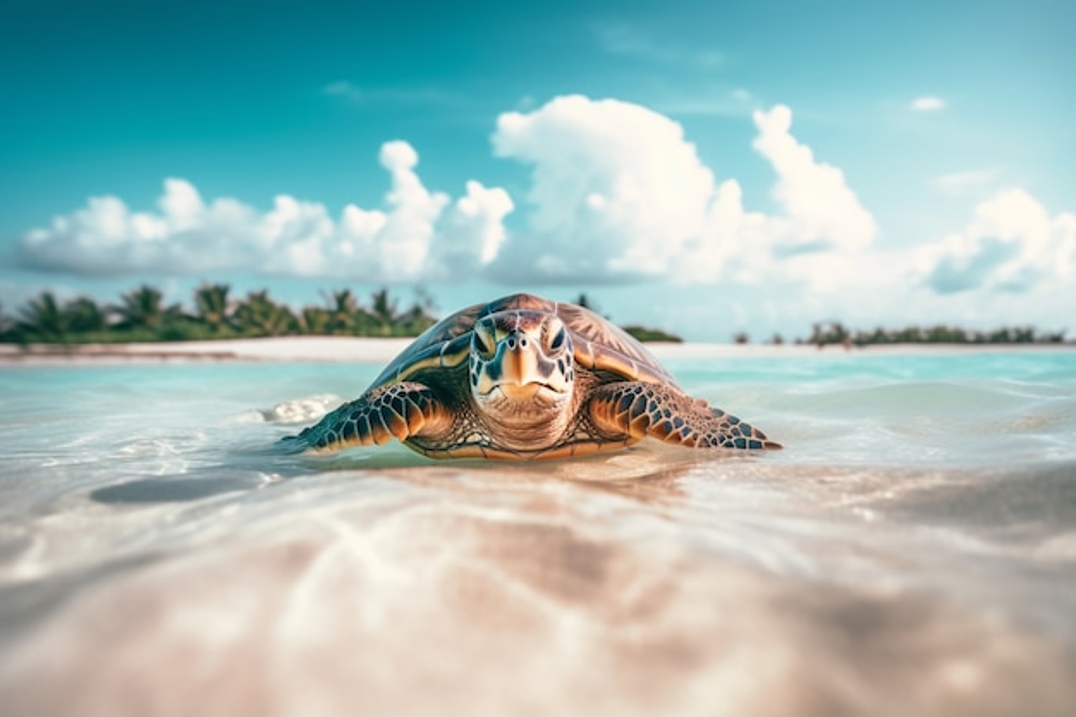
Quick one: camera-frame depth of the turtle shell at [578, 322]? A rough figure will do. 5 ft
